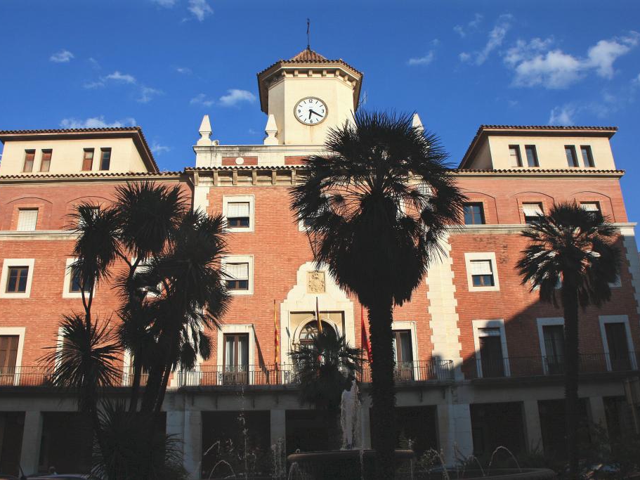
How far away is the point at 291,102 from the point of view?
33.8m

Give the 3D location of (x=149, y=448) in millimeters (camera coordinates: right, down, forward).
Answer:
(-3722, 4534, 13708)

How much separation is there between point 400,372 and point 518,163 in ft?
41.7

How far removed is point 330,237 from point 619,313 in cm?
1993

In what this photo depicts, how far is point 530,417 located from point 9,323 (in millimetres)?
23682

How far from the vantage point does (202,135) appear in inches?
1244

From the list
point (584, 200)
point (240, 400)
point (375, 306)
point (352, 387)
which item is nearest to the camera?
point (375, 306)

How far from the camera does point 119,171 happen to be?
3108 cm

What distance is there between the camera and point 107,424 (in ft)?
45.3

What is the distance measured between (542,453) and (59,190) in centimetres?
2444

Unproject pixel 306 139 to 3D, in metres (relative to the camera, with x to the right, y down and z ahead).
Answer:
(-0.70, -5.31, 33.25)

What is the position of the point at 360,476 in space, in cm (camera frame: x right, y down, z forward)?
(89, 516, 1374)

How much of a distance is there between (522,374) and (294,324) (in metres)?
10.5

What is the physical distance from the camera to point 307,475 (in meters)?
14.2

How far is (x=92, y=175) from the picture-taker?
30336 mm

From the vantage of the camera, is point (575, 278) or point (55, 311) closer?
point (575, 278)

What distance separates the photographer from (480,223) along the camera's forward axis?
31.5 m

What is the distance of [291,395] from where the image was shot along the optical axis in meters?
26.8

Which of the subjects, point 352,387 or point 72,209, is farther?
point 72,209

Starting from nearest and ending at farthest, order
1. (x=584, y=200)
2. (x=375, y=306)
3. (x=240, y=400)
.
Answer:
(x=375, y=306) < (x=240, y=400) < (x=584, y=200)

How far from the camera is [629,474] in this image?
58.5ft

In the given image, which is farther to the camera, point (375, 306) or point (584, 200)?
point (584, 200)

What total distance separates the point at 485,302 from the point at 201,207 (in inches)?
555
